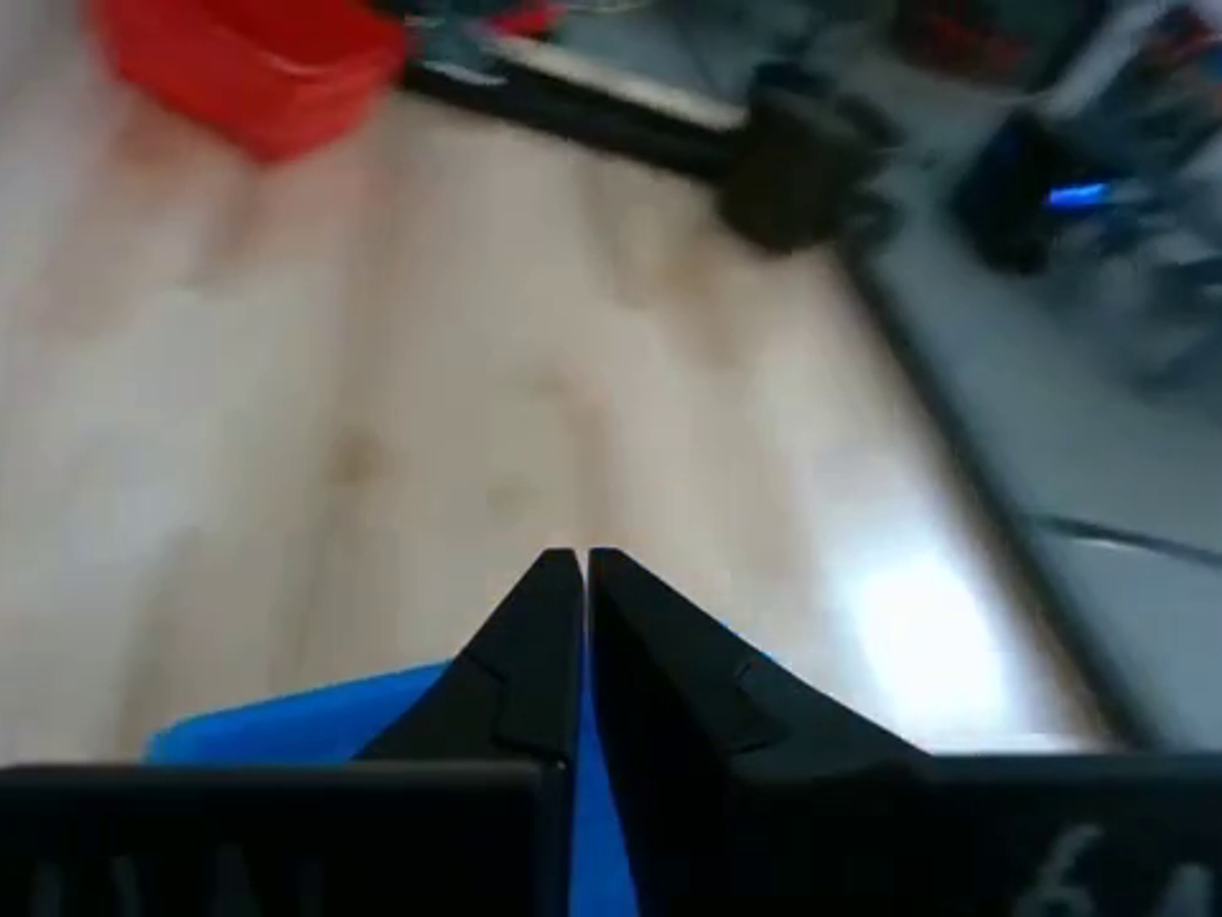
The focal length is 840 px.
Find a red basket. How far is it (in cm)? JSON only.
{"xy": [268, 72], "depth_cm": 43.4}
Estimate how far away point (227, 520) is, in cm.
29.9
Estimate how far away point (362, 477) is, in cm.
33.4
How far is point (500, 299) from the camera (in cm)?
45.6
